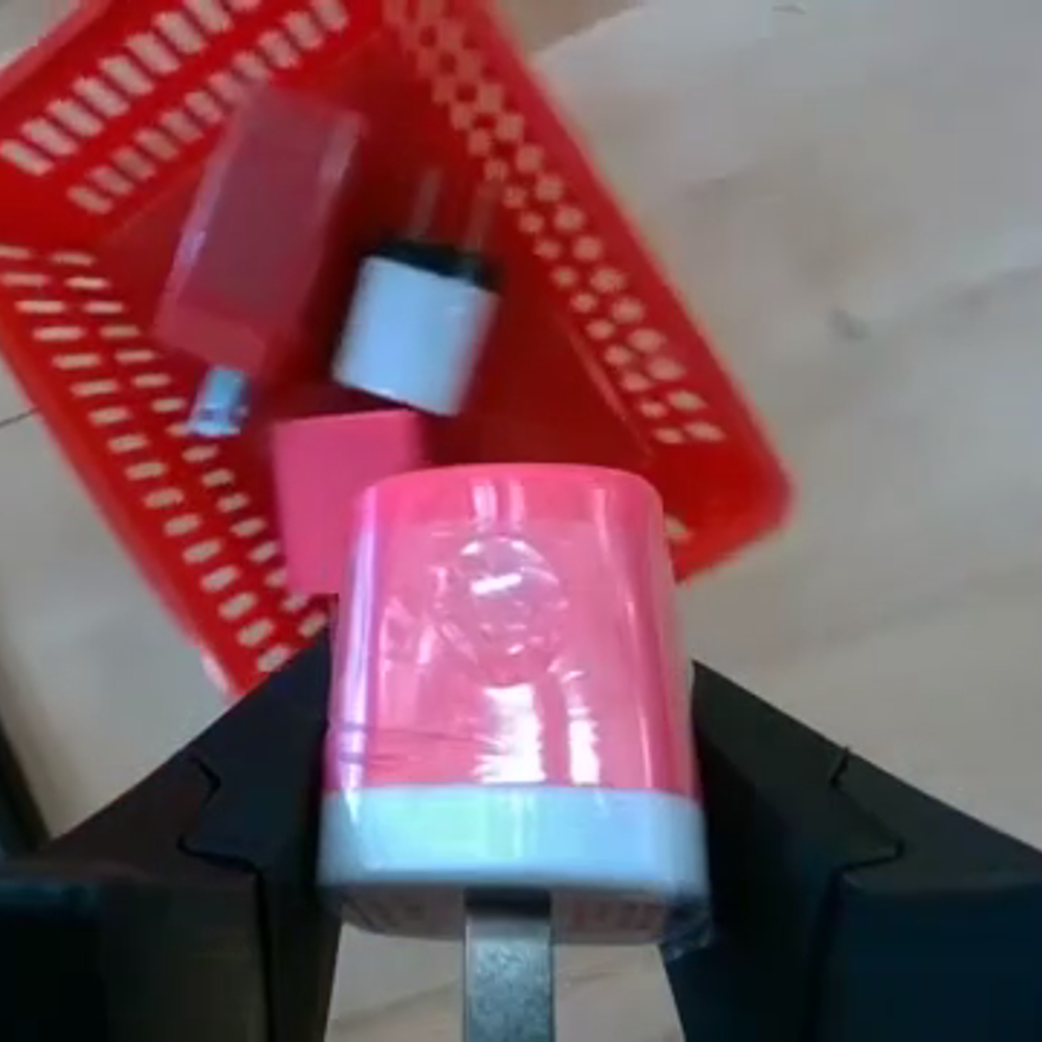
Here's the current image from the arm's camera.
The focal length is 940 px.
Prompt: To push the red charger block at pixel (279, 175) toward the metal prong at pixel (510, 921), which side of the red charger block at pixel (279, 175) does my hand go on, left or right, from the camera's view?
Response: left

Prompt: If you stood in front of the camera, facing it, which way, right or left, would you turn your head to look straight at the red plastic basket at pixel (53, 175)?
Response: right

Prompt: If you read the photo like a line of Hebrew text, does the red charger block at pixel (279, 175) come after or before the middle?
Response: after

